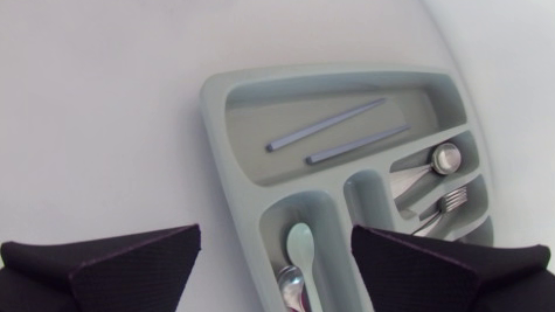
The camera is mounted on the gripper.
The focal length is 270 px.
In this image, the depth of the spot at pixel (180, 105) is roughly 19 centimeters.
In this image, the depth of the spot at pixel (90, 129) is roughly 15 centimeters.
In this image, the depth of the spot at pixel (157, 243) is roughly 7 centimeters.
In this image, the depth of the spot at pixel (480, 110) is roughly 50 centimeters.
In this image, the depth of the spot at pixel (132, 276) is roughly 6 centimeters.
